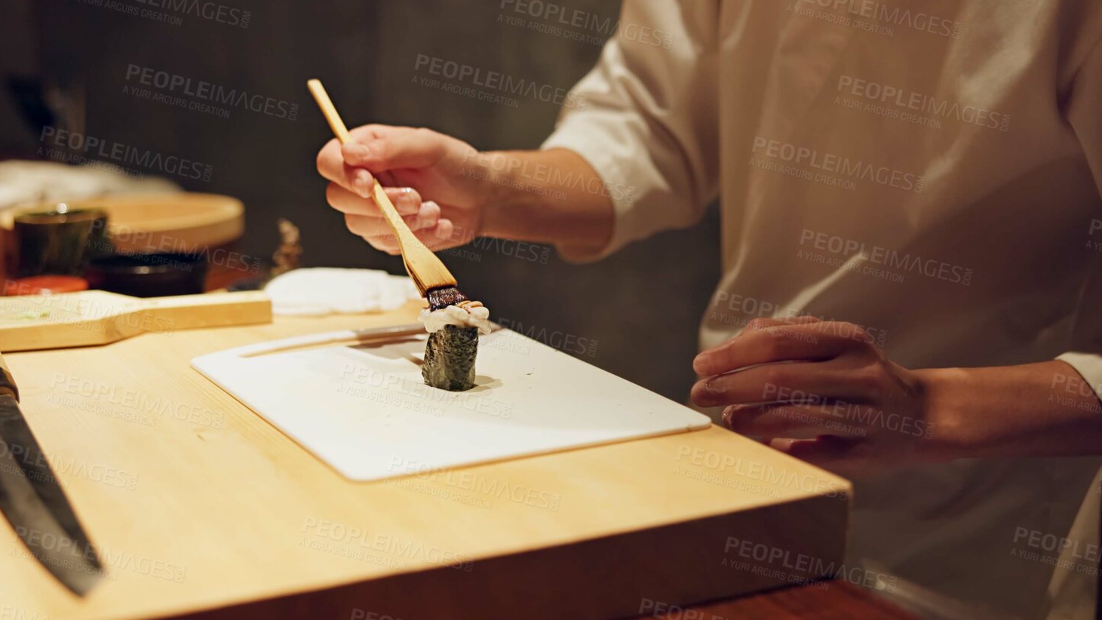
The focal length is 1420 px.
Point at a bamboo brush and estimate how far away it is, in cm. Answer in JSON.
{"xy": [409, 243], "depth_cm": 100.4}
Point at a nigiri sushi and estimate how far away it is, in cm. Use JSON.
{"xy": [452, 340], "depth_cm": 91.4}
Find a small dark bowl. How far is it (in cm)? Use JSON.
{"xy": [149, 274], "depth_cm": 114.4}
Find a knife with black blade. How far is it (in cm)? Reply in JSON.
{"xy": [17, 461], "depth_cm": 76.0}
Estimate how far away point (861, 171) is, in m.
1.141
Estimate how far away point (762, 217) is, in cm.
120.3
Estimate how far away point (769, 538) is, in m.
0.770
